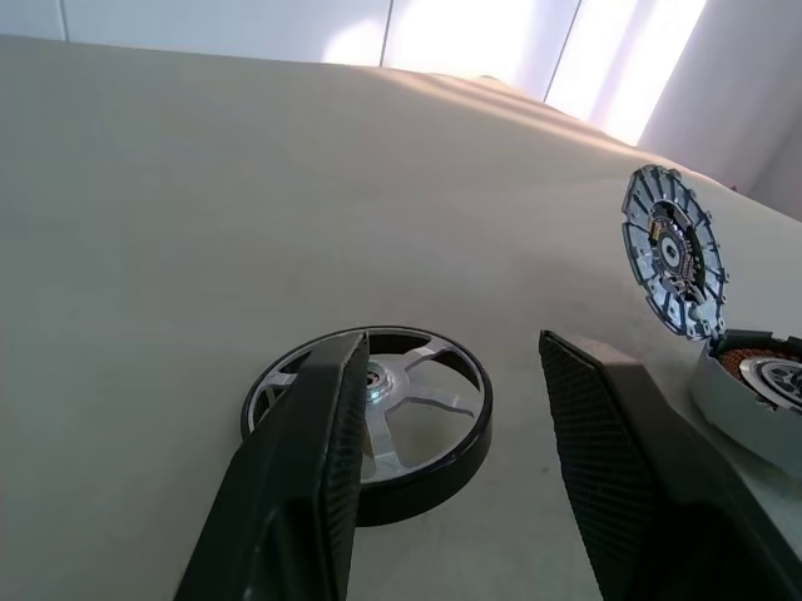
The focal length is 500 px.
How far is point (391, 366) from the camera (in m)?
0.169
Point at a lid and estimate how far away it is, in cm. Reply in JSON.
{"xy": [672, 249], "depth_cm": 25.5}
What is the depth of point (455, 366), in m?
0.178
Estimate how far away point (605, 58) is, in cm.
98.8
